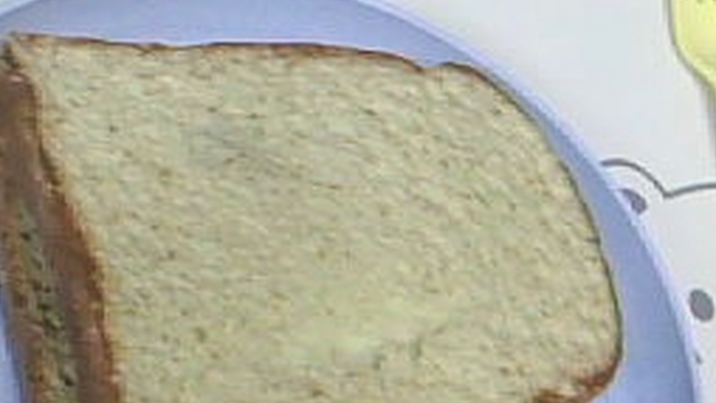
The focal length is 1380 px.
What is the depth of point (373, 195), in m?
0.320
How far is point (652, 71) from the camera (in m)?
0.453
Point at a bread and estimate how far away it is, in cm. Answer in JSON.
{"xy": [305, 277], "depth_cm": 29.9}
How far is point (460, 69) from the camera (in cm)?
36.0
